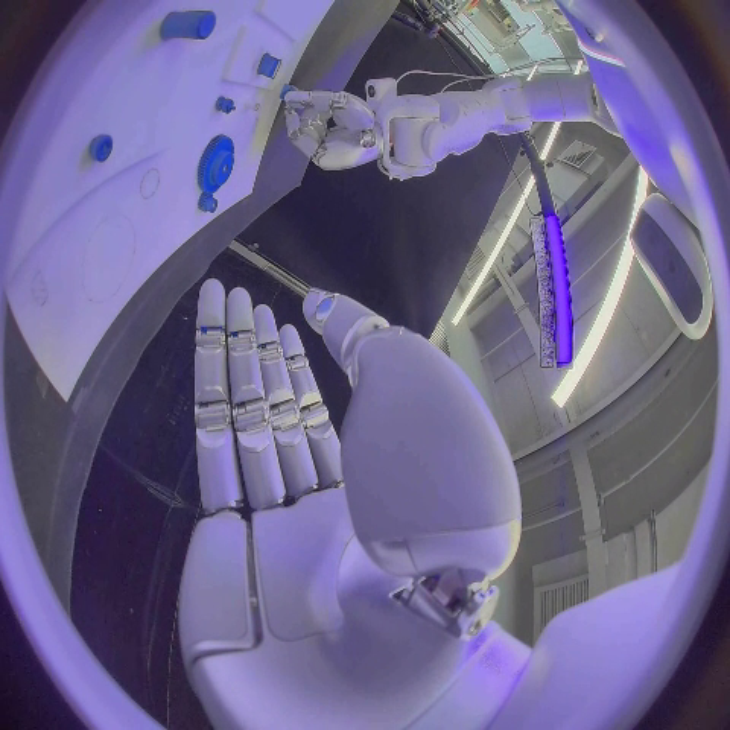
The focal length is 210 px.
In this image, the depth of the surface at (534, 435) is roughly 186.9 centimetres.
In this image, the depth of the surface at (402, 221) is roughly 105.3 centimetres.
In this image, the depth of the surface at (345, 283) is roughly 118.1 centimetres.
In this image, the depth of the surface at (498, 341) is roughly 248.4 centimetres.
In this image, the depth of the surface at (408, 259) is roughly 118.2 centimetres.
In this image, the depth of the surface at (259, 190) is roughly 35.7 centimetres.
